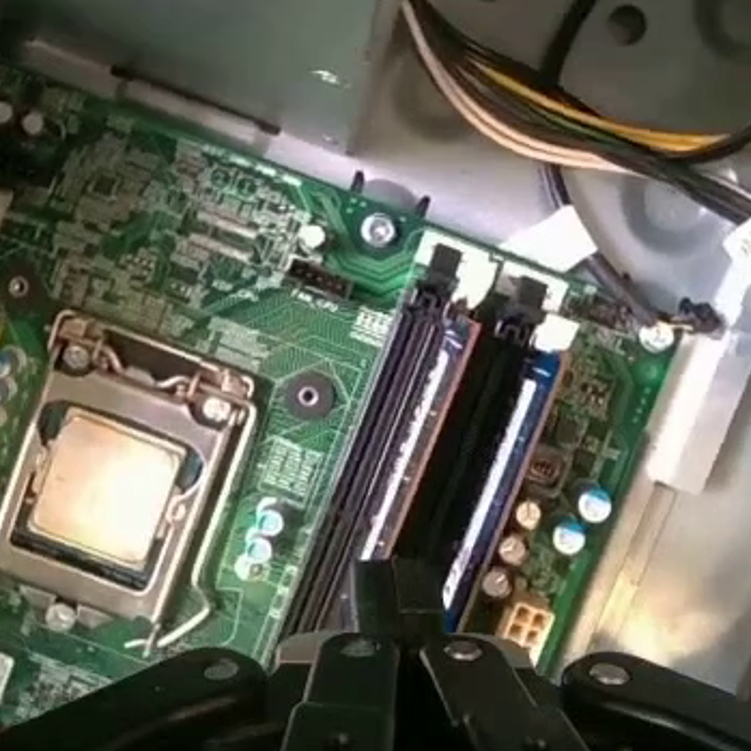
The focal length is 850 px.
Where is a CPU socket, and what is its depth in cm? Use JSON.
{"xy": [138, 435], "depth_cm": 20.3}
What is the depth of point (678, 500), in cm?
22.6
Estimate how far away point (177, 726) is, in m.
0.096
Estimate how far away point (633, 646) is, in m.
0.229
